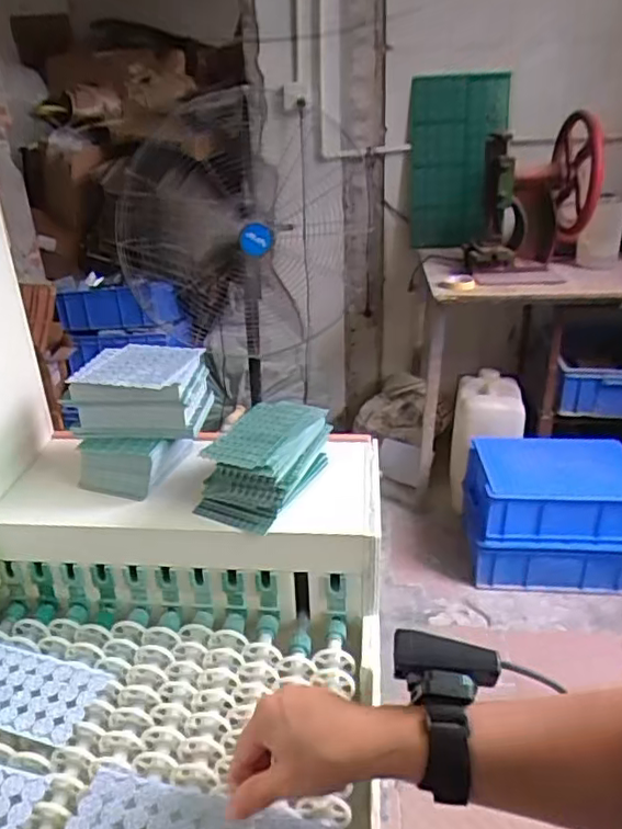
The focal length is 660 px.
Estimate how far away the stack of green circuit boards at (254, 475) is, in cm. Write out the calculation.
Edges: (315, 406), (210, 520)
True size ≈ 16.8 cm
Size in pixels = √((315 - 210)² + (520 - 406)²) = 155 px
Distance from the camera = focal length · true size / size in pixels = 660 · 16.8 / 155 = 71.5 cm
